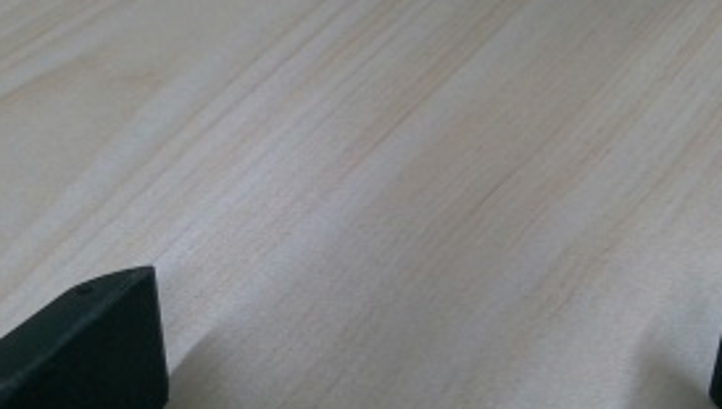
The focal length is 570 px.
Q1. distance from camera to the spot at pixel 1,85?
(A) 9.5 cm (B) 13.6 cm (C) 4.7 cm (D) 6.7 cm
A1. B

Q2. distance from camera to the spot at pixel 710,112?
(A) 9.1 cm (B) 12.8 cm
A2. B

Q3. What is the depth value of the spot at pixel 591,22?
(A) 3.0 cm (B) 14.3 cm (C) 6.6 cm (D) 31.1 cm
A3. B

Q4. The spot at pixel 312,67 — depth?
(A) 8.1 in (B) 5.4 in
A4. B

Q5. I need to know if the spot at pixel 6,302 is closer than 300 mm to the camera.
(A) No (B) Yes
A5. B

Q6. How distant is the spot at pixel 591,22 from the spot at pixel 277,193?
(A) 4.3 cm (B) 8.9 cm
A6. B

